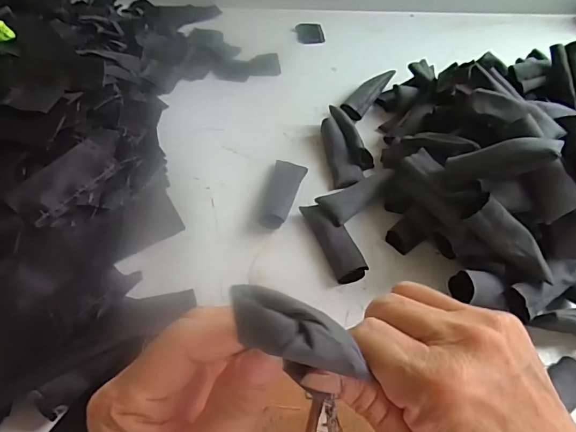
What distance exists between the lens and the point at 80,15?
2.330 ft

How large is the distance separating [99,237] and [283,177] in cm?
22.5

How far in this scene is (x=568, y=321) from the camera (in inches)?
15.92

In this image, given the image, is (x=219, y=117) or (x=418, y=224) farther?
(x=219, y=117)

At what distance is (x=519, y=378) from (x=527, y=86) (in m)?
0.491

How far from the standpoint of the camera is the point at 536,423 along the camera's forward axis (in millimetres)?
148

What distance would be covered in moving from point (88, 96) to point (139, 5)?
1.185ft

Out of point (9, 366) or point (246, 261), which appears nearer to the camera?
point (9, 366)

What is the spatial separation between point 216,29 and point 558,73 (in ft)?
1.764

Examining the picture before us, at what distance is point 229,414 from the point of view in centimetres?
15.2

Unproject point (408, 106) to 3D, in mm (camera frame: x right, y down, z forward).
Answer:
(174, -158, 612)

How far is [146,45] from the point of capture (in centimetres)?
69.3

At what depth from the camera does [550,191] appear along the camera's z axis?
1.370 feet

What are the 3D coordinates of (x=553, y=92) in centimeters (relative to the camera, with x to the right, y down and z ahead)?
(33.1, -15.3, 53.1)

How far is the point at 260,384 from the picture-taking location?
157mm

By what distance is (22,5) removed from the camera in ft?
2.162

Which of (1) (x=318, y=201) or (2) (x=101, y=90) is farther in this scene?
(2) (x=101, y=90)

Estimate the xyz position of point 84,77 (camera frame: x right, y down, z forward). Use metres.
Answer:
(-0.262, -0.179, 0.549)

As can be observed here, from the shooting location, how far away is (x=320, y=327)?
0.138 m

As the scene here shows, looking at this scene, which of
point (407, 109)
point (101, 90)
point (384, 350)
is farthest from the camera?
point (407, 109)

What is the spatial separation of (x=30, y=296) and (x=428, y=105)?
0.538 m

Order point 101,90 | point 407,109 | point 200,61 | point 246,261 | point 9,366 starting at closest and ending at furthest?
point 9,366 < point 246,261 < point 101,90 < point 407,109 < point 200,61

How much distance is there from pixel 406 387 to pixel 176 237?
0.374 metres
